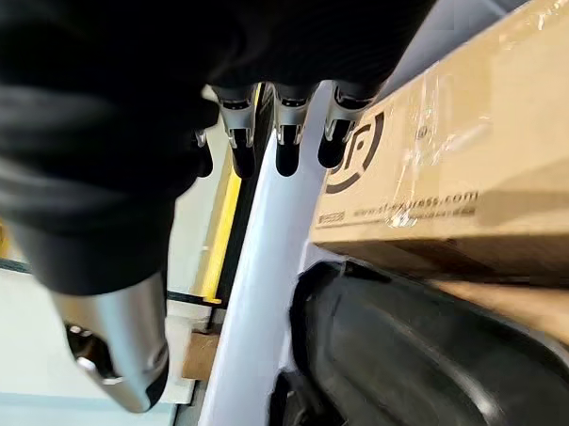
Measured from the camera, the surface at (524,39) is 143 mm away.
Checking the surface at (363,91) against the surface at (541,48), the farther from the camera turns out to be the surface at (541,48).
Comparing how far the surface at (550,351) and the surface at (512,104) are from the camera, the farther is the surface at (512,104).
